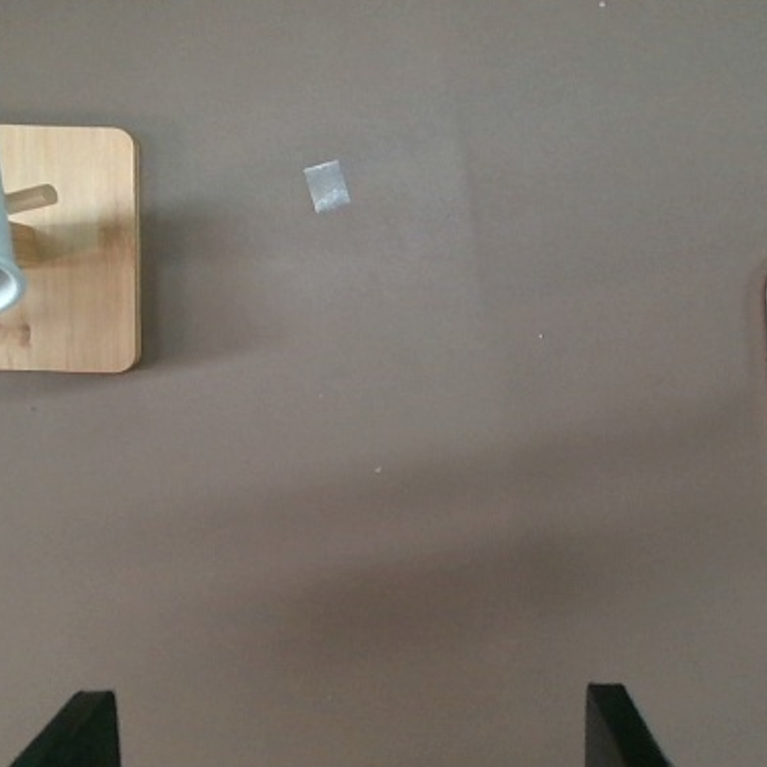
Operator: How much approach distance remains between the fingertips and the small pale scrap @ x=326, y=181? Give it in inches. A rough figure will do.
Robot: 15 in from the fingertips.
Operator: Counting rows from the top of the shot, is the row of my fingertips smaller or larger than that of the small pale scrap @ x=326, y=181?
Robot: The row number is larger for the fingertips.
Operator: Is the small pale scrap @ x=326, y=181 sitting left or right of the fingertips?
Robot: Easy: left.
